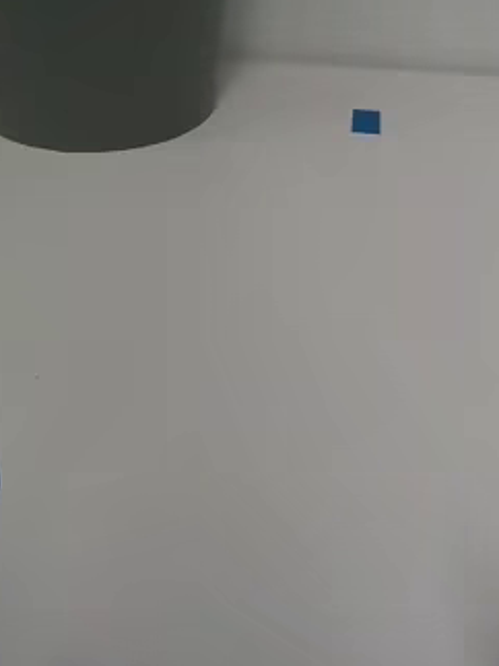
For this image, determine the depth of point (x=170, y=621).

24.9 cm

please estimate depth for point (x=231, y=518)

27.7 cm

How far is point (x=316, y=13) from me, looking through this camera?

58.7 cm

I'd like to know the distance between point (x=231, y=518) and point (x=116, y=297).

13.0 cm

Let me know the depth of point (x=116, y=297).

36.8 cm

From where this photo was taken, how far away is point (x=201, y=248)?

40.1 cm

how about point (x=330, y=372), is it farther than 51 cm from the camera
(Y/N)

N

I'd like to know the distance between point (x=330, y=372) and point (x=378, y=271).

7.8 cm

